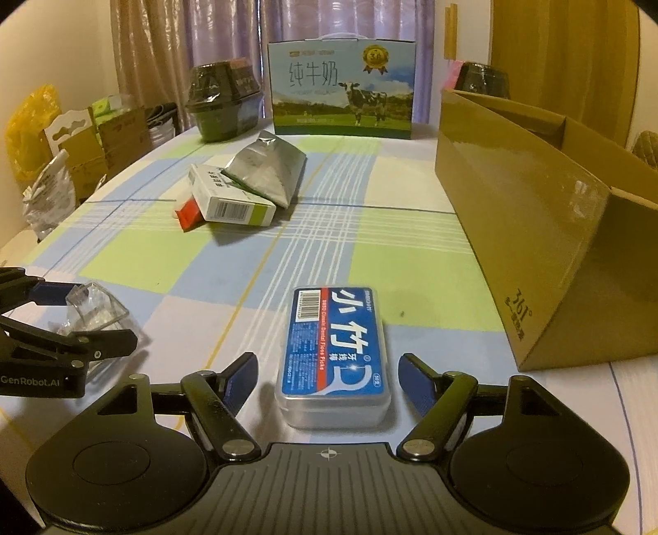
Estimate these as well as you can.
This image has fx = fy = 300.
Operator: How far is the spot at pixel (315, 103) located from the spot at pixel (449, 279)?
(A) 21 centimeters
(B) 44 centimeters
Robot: (B)
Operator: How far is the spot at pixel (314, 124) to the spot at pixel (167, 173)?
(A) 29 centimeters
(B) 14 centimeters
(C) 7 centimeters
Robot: (A)
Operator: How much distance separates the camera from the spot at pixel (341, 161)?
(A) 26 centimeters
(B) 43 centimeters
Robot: (B)
